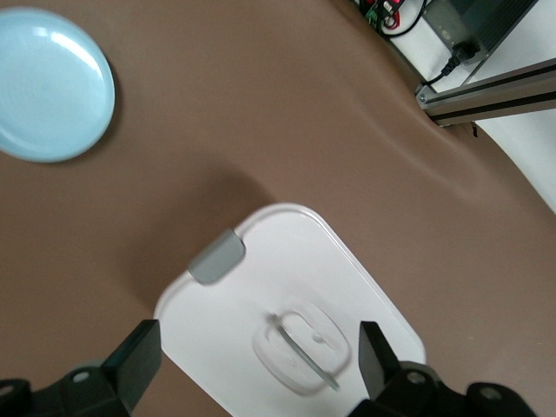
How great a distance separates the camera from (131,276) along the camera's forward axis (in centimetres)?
50.6

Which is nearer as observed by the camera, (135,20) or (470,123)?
(135,20)

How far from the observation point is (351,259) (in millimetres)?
404

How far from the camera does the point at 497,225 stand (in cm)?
62.5

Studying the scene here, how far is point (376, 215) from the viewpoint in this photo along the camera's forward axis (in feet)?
1.873

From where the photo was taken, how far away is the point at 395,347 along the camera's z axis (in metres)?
0.432

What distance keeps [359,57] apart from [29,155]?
1.623ft

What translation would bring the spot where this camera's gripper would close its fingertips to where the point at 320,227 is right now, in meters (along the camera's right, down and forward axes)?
(0.055, -0.045, 0.223)

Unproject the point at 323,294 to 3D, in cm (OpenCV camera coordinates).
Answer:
(5.1, 9.8, 40.3)

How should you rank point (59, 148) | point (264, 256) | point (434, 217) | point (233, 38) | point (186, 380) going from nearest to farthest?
point (264, 256) → point (59, 148) → point (233, 38) → point (186, 380) → point (434, 217)

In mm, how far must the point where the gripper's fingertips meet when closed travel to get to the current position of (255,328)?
241

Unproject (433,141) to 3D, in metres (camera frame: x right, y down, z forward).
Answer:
(0.260, -0.121, 0.572)

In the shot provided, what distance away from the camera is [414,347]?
43.8 cm

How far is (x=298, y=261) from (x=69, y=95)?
0.375 m

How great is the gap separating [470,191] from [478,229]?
75 mm

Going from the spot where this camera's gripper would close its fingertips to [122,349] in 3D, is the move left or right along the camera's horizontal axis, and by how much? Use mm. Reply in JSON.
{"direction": "left", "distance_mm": 47}

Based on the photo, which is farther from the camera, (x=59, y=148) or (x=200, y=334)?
(x=59, y=148)

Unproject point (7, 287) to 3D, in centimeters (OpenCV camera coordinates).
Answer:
(-38.8, 10.6, 47.4)

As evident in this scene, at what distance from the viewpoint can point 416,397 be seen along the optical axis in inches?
3.76

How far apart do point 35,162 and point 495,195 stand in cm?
74.7

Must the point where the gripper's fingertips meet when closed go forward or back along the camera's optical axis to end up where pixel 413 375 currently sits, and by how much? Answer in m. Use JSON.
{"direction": "back", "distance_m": 0.059}

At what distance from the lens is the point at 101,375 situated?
10.6cm

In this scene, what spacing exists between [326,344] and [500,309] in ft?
1.464

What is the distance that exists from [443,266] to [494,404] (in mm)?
575

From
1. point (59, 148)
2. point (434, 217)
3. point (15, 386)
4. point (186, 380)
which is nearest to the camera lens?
point (15, 386)

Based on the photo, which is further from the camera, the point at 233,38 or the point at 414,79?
the point at 414,79

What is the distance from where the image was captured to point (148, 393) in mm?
538
